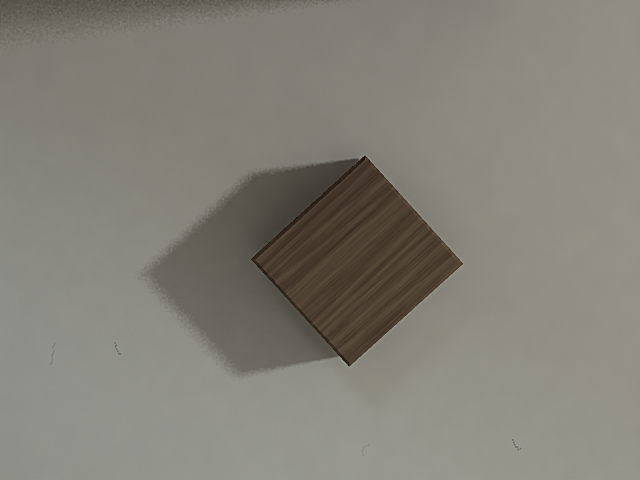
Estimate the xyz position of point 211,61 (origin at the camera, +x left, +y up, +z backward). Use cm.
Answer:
(3.4, 5.5, -33.2)

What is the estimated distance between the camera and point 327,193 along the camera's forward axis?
0.311 metres

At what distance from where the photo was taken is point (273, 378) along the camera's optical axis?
33.7 centimetres

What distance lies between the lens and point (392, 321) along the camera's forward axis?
31.2 cm

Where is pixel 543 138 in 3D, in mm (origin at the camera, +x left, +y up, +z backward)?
(-69, 31, -333)

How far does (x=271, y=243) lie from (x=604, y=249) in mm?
105

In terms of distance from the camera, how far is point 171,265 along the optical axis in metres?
0.335

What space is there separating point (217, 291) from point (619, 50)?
0.145 meters

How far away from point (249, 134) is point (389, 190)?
2.01 inches

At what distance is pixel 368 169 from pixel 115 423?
0.114 meters

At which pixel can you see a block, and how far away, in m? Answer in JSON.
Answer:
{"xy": [357, 261], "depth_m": 0.312}

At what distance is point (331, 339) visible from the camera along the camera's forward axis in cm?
31.3

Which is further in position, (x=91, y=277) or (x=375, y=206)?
(x=91, y=277)

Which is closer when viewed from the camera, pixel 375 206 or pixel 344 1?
pixel 375 206

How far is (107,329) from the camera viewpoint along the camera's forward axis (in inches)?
13.24

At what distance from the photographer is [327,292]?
0.312 metres

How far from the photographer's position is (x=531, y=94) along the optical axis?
333 mm
